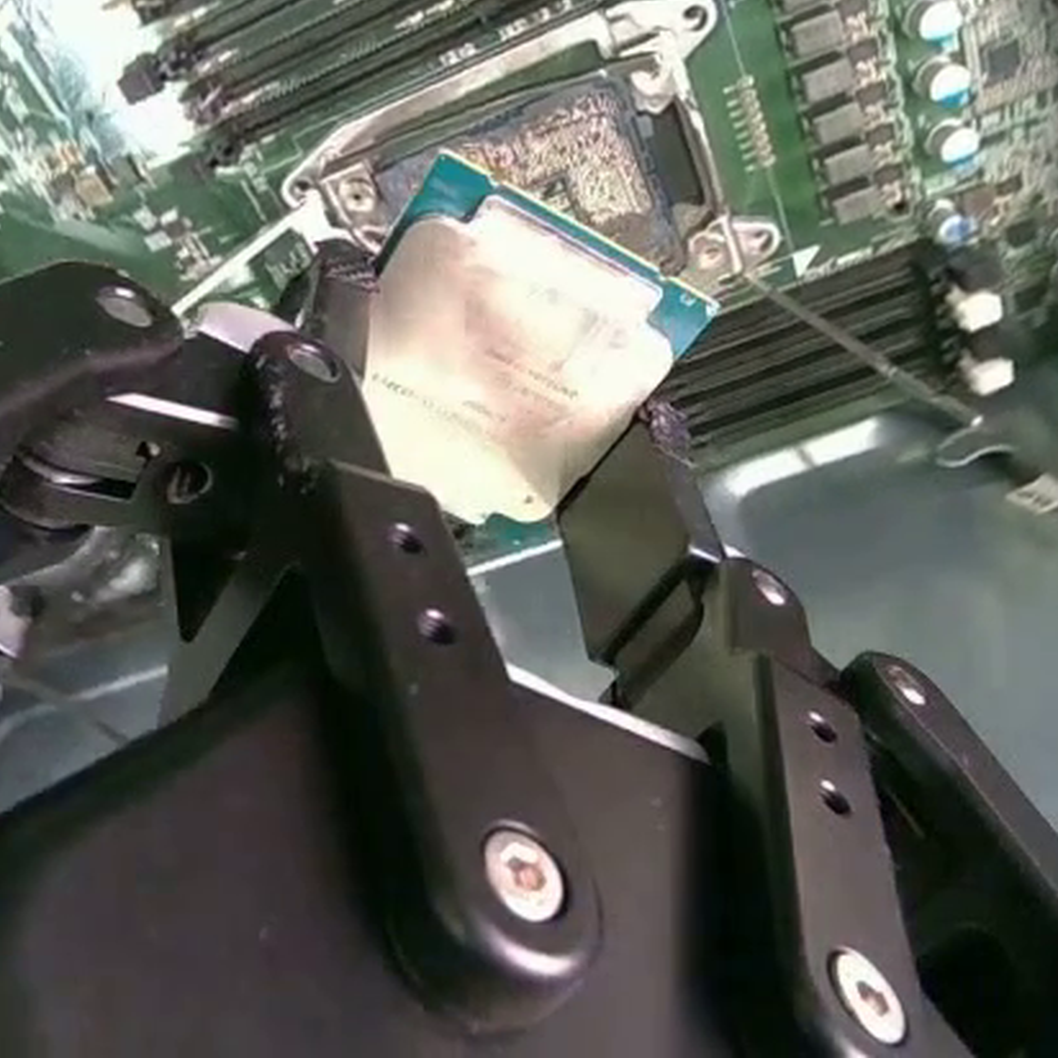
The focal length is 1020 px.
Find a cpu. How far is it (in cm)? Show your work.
Location: (525, 350)
Opposite edges: (376, 286), (622, 429)
Span in the image = sqrt((622 - 376)^2 + (429 - 286)^2) = 285 px
Actual span: about 4.2 cm
Distance from the camera = focal length * actual span / span in the image = 1020 * 4.2 / 285 = 15.0 cm
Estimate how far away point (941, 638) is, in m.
0.220
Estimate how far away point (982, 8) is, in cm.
21.3
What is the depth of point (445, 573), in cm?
8.5
